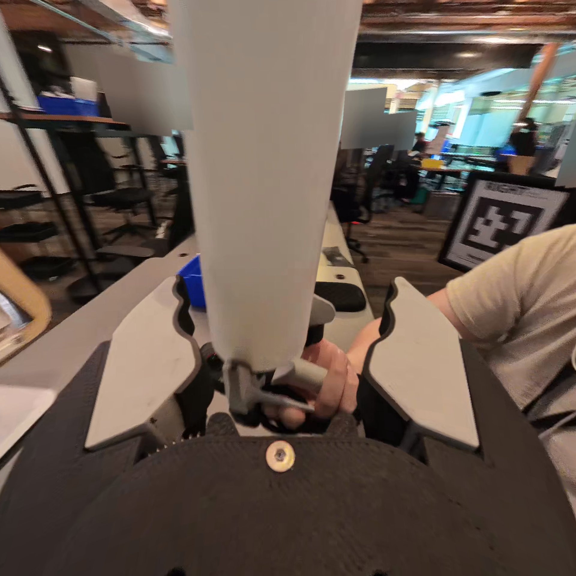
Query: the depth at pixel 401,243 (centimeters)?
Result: 299.8 centimeters
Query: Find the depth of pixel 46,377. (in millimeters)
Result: 443 millimeters
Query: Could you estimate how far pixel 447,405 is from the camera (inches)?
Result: 2.5 inches
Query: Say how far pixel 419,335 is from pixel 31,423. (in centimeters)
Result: 55.7 centimeters
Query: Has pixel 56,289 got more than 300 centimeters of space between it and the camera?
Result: no
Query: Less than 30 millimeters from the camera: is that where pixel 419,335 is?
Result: no
